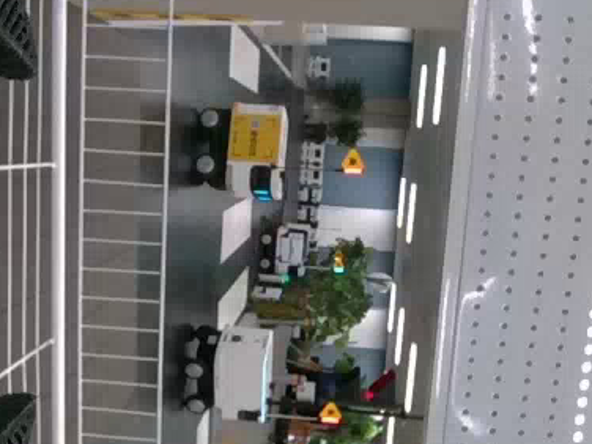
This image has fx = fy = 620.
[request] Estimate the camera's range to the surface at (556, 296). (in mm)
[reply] about 531 millimetres
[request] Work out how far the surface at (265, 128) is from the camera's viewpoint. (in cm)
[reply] about 477.3 centimetres
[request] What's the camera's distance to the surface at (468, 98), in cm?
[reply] about 51.3 centimetres
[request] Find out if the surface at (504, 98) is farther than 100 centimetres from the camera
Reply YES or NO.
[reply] NO
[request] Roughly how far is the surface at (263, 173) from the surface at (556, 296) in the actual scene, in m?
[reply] about 4.280 metres
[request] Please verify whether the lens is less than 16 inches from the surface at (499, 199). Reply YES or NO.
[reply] NO
